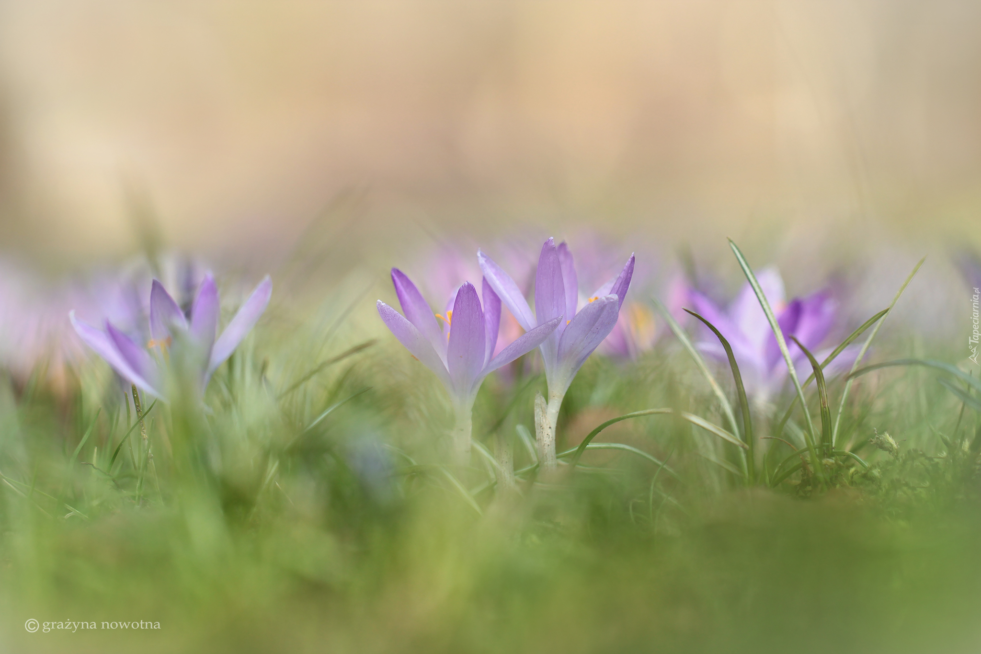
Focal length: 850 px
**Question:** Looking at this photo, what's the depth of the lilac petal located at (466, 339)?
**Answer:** 25.9cm

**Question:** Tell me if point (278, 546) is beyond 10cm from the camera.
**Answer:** yes

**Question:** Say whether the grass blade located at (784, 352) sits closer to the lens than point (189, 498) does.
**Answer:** no

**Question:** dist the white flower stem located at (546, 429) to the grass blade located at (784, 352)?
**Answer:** 8.9cm

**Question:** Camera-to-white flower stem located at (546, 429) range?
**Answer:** 27.2cm

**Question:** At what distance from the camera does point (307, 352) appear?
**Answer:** 39.0cm

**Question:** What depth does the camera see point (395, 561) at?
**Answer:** 24.1cm

